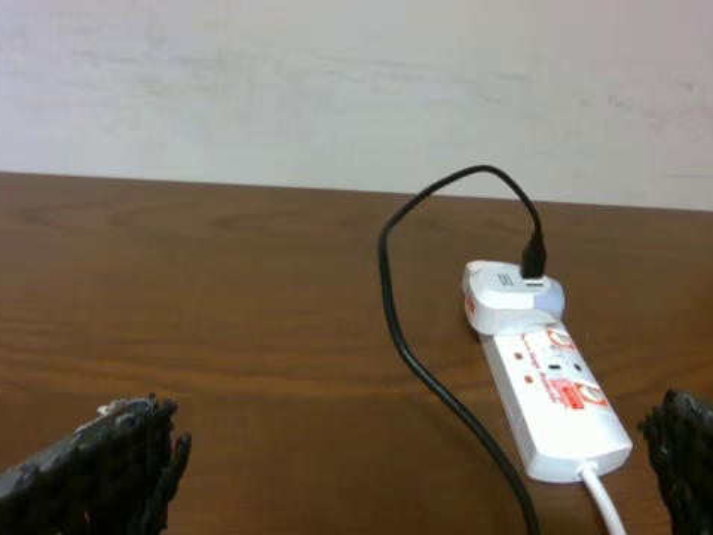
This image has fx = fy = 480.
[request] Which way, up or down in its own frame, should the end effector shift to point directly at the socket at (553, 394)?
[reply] down
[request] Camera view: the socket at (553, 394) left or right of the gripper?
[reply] right
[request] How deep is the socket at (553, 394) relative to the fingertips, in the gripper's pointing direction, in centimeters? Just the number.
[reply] 16.8
